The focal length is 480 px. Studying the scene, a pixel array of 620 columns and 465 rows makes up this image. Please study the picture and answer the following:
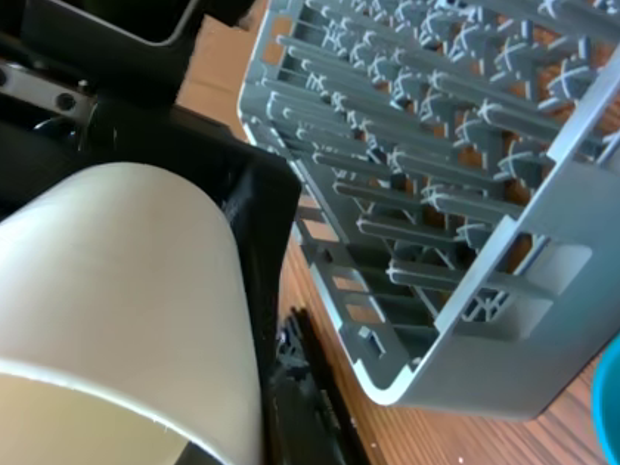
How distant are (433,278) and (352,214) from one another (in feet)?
0.49

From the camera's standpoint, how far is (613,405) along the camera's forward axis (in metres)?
0.26

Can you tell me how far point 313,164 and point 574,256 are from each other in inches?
11.91

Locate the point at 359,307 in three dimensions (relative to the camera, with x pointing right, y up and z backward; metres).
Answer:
(0.034, -0.053, -0.348)

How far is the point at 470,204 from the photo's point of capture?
0.824 ft

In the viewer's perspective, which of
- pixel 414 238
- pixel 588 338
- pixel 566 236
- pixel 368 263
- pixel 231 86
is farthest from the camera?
pixel 231 86

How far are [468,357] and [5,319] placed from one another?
0.24 meters

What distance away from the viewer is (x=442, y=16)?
397mm

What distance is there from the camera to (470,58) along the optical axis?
37.3cm

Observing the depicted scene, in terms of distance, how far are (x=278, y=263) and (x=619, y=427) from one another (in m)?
0.22

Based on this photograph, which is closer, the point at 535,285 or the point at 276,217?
the point at 276,217

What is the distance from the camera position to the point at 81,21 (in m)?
0.12

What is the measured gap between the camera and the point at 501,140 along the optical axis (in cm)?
35.2

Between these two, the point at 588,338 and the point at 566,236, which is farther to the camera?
the point at 588,338

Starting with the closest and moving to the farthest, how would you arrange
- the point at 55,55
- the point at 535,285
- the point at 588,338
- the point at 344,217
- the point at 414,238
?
the point at 55,55
the point at 535,285
the point at 588,338
the point at 414,238
the point at 344,217

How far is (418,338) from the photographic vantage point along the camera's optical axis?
1.090 feet

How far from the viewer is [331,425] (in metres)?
0.47

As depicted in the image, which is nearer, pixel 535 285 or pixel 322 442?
pixel 322 442

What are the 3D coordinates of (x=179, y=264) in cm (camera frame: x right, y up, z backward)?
(-2.3, -0.6, -8.1)

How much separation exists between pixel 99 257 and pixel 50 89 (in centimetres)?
8.8

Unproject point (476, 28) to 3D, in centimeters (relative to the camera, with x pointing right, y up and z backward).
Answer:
(11.9, 14.7, -35.7)

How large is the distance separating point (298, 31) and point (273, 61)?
0.05 metres

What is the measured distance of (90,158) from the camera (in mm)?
140
